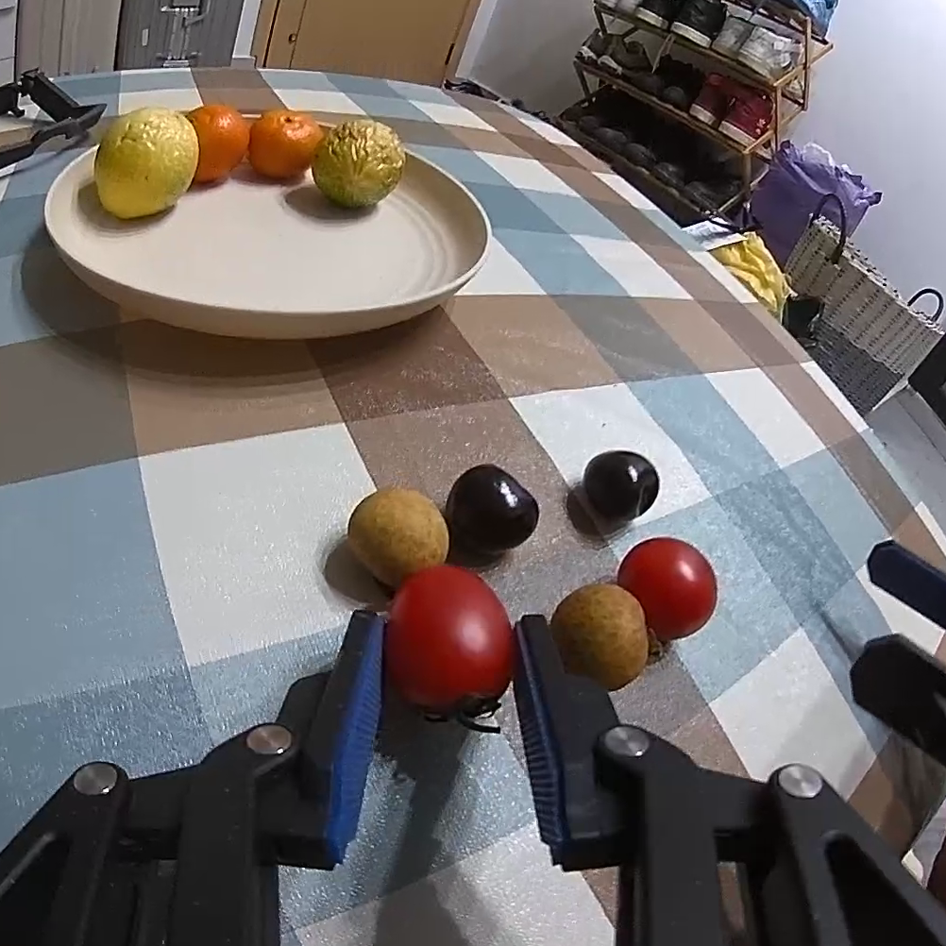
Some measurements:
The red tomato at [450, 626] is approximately 0.027 meters in width.
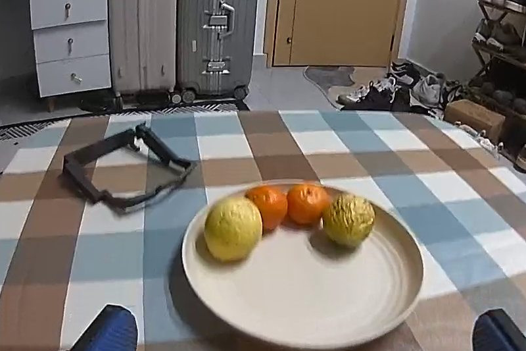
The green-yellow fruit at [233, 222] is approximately 0.047 meters in width.
